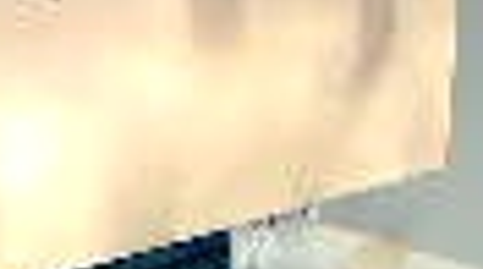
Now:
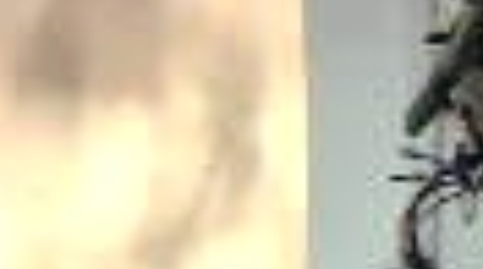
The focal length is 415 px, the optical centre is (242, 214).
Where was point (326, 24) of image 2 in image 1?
out of view
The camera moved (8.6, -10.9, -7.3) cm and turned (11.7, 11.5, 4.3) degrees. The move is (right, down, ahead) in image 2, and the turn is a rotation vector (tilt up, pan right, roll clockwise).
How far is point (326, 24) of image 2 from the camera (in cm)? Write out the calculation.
In image 1: out of view, so can't triangulate
Depth ≈ 120.2 cm
